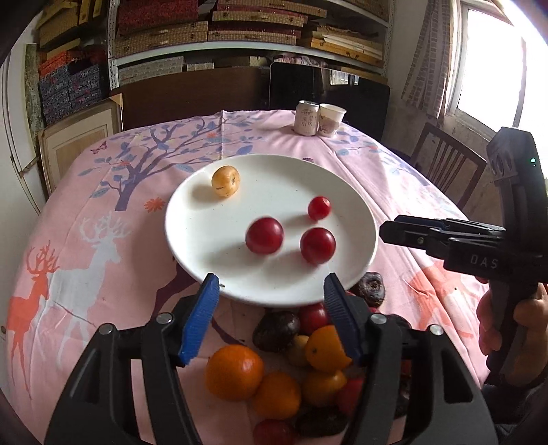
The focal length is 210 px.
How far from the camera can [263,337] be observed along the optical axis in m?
0.152

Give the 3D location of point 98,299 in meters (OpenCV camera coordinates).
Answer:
(-0.193, 0.083, 0.166)

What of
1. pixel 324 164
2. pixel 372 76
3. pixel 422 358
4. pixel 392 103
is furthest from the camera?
pixel 392 103

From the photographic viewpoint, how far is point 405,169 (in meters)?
0.432

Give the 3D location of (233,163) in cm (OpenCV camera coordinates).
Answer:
(-6.0, -9.7, 31.9)

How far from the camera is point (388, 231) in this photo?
0.155 m

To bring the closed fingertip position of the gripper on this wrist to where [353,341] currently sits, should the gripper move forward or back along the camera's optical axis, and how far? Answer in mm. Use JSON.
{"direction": "back", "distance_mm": 62}

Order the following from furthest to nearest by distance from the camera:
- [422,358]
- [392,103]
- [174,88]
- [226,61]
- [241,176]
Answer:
[392,103], [226,61], [174,88], [241,176], [422,358]

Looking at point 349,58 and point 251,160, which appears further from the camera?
point 349,58

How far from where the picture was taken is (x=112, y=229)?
9.32 inches

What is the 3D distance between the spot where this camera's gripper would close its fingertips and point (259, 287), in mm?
72

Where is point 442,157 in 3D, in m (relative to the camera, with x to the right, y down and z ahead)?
(0.772, -0.306, 0.682)

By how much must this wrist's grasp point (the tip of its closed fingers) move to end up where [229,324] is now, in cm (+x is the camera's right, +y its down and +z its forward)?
(-3.8, 5.7, 4.7)

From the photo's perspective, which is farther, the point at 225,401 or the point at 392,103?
the point at 392,103

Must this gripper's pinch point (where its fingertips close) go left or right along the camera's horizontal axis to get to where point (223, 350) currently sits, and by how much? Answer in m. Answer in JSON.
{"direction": "left", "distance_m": 0.033}

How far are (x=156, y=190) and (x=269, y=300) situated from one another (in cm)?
26.3

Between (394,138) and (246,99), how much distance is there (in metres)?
1.168

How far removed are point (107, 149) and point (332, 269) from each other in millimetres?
621

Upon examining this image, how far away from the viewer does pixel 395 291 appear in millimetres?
209

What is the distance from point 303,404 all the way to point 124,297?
0.202 meters

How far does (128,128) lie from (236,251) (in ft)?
3.845

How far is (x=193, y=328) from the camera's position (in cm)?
7.6

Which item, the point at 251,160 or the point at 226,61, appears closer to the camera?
the point at 251,160

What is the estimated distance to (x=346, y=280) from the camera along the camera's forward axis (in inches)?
7.39

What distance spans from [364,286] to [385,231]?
0.069 meters

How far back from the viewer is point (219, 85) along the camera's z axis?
0.975 meters

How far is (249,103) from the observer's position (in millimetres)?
1097
